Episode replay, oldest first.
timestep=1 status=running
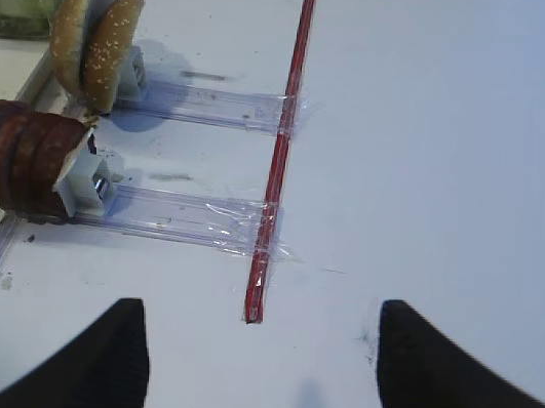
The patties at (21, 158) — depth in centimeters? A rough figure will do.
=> I'd estimate 29 centimetres.
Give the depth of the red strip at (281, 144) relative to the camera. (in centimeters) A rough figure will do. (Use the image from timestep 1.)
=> Somewhere near 38 centimetres.
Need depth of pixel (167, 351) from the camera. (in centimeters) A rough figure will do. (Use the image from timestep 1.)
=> Close to 29 centimetres.
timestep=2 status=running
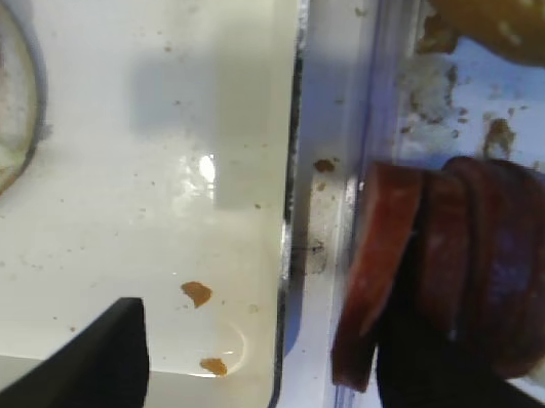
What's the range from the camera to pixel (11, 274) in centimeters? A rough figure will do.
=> Roughly 19 centimetres from the viewpoint.
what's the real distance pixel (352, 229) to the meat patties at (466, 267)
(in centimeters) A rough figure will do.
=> My estimate is 6 centimetres.
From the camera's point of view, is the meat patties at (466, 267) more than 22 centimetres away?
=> no
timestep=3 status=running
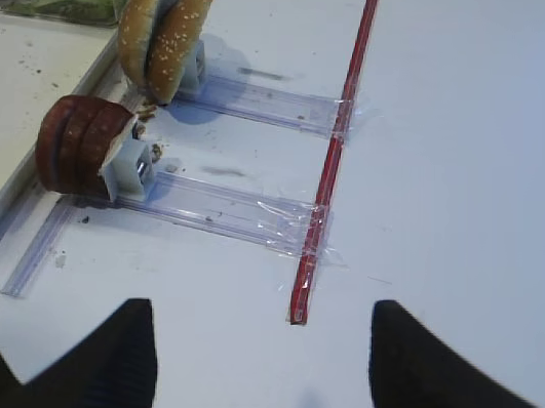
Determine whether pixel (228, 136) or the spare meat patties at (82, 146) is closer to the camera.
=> Pretty sure it's the spare meat patties at (82, 146).
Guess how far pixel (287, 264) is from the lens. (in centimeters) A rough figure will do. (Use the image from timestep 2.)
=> About 15 centimetres from the camera.
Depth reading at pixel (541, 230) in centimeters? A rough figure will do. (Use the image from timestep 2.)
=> Looks like 12 centimetres.
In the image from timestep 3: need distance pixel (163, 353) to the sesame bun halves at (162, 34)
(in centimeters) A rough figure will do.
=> Approximately 20 centimetres.
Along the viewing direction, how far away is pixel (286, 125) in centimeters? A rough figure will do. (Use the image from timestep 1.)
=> I'd estimate 39 centimetres.
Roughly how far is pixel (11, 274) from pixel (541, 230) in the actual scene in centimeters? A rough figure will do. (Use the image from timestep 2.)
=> Looks like 18 centimetres.
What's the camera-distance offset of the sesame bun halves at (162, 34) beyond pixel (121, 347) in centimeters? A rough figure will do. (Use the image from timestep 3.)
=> About 23 centimetres.
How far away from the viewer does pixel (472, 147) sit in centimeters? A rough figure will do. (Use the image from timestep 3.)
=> About 39 centimetres.
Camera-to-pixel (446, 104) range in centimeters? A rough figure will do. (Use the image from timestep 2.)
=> The camera is 16 centimetres from pixel (446, 104).
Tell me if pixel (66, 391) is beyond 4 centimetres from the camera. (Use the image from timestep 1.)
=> yes
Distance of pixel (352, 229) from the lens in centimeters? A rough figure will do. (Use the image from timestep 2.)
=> 18 centimetres.
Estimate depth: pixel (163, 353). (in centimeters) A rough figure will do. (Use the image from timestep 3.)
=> Close to 28 centimetres.
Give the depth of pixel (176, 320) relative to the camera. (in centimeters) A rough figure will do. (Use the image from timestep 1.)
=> Around 30 centimetres.
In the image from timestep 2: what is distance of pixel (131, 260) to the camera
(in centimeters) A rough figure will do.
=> 19 centimetres.
